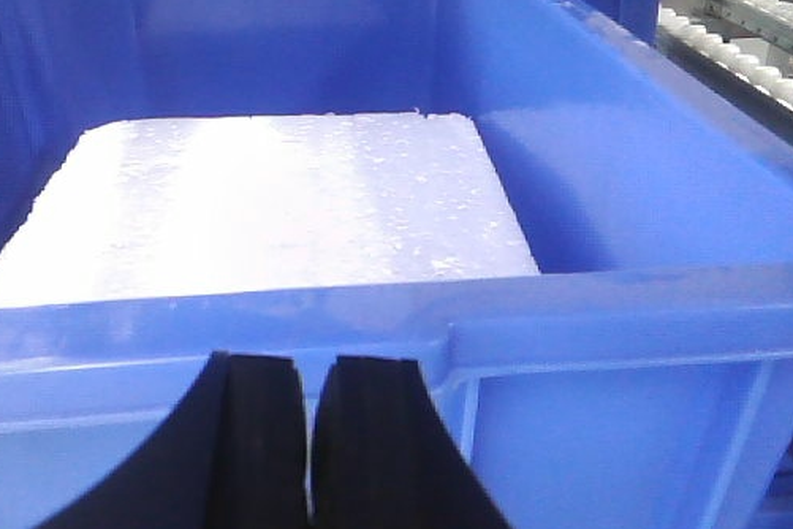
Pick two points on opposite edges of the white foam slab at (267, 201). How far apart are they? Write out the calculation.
Actual size ~ 24.5 cm
Opposite edges: (28, 216), (501, 187)
Size in the image = sqrt((501 - 28)**2 + (216 - 187)**2) = 474 px
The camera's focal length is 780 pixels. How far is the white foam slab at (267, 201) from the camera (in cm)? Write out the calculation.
Distance = focal length * actual size / size in the image = 780 * 24.5 / 474 = 40.3 cm
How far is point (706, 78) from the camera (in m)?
0.82
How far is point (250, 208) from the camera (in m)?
0.40
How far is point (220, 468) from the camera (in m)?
0.09
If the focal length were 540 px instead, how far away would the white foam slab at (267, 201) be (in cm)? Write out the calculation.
Distance = focal length * actual size / size in the image = 540 * 24.5 / 474 = 27.9 cm
